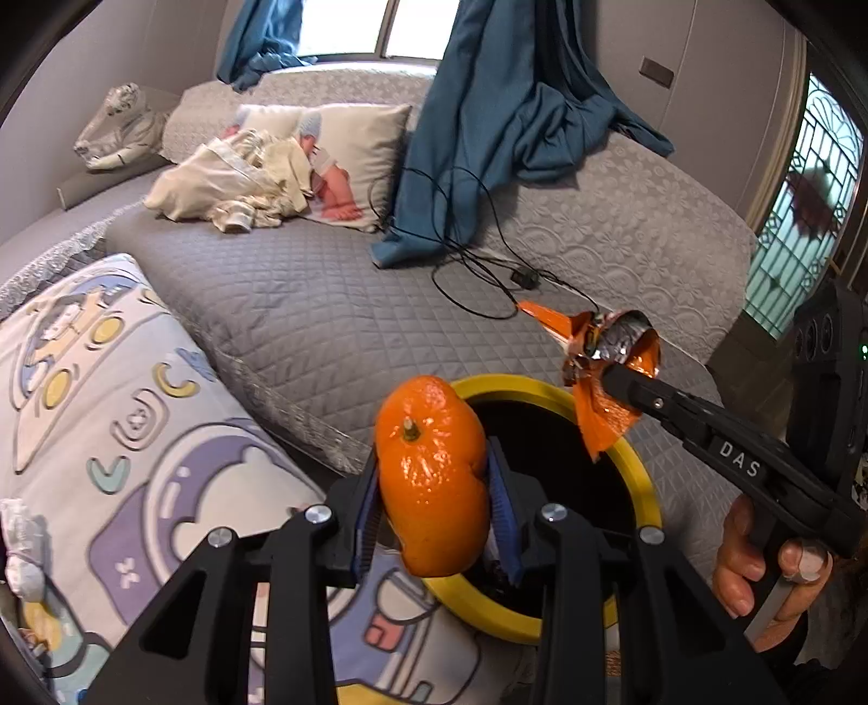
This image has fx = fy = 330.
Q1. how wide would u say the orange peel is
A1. ~3.3 cm

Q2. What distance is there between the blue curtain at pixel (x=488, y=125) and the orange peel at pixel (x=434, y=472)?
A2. ~89.0 cm

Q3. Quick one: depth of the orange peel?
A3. ~9.1 cm

